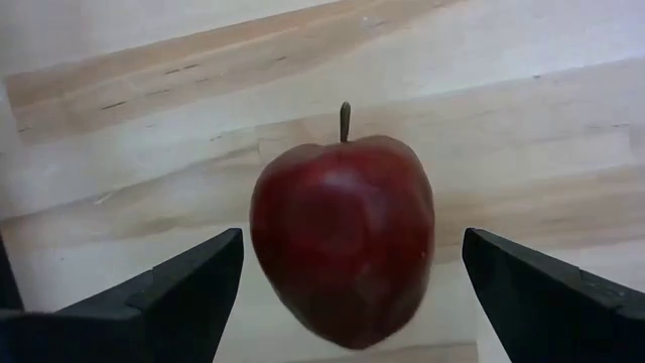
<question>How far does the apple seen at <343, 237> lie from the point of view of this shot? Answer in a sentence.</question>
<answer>Its depth is about 3.7 in.</answer>
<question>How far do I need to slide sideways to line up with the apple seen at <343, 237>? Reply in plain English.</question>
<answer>0.2 in to the left to line up with the apple seen at <343, 237>.</answer>
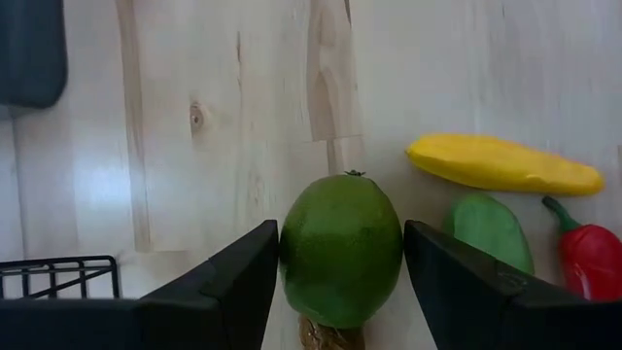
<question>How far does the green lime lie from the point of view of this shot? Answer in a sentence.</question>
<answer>Its depth is about 3.8 in.</answer>
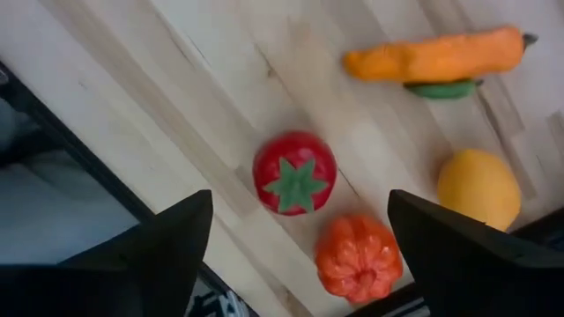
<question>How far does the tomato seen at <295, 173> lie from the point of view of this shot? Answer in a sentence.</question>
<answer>Its depth is about 8.1 in.</answer>
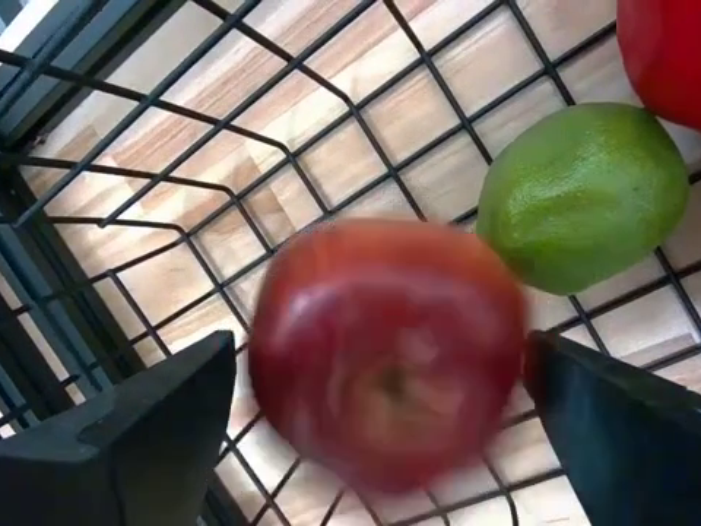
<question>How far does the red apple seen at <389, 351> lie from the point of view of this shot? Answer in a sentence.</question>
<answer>Its depth is about 3.6 in.</answer>
